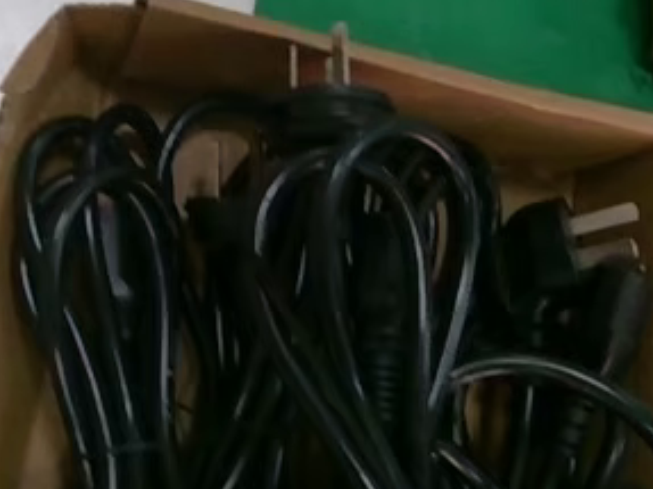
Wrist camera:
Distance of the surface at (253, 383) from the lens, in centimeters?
Approximately 26.9 cm.
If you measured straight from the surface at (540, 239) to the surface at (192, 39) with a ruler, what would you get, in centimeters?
Around 12.9 cm, point to point.
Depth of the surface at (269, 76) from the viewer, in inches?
Estimated at 10.9 in.
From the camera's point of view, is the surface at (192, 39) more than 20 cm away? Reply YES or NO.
YES.
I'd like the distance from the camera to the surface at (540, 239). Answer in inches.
The surface at (540, 239) sits about 11.7 in away.
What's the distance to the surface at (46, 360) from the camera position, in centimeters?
Looks like 24.0 cm.
